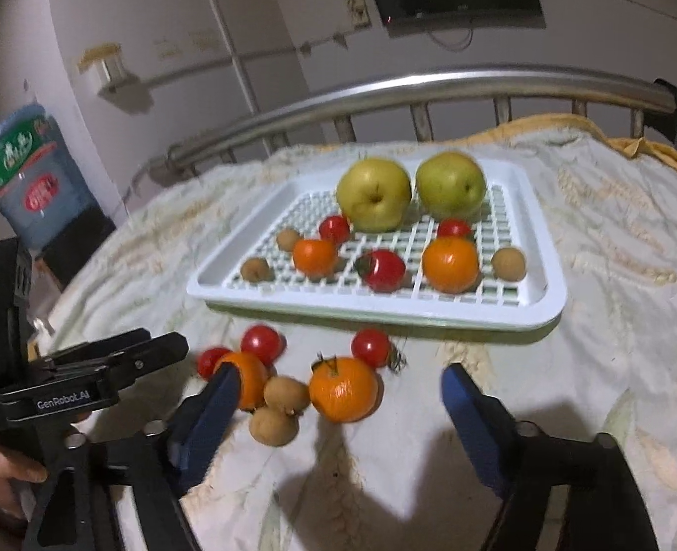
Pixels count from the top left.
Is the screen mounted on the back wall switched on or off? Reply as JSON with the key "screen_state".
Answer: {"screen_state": "off"}
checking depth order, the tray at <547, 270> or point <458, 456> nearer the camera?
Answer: point <458, 456>
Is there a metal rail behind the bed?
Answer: Yes, a metal rail runs along the far end of the bed.
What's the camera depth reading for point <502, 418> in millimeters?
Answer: 71 millimeters
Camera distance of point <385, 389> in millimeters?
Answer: 174 millimeters
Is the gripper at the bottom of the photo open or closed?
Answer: The gripper is open, with its two jaws spread apart.
